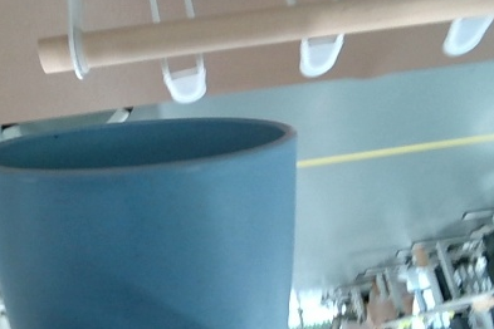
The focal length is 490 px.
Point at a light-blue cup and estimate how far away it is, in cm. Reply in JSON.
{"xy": [141, 260], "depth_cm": 8.7}
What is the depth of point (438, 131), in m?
2.177
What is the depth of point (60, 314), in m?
0.093
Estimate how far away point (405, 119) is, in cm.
201.9
